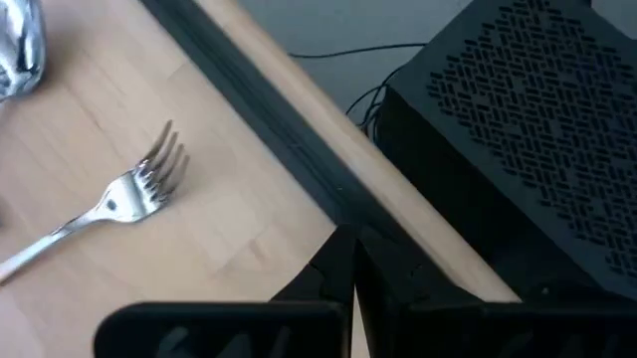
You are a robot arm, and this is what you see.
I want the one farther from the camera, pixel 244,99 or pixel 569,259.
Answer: pixel 569,259
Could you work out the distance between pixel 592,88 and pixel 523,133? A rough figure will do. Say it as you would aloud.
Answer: four inches
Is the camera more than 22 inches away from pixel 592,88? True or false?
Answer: false
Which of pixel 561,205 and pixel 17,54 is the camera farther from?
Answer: pixel 561,205
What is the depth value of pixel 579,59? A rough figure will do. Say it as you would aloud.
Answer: sixteen inches
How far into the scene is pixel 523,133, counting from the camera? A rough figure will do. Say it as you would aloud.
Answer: sixteen inches
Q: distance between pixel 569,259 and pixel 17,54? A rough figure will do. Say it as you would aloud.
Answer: twenty-two inches
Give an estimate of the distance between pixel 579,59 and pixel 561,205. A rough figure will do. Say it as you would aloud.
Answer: seven inches
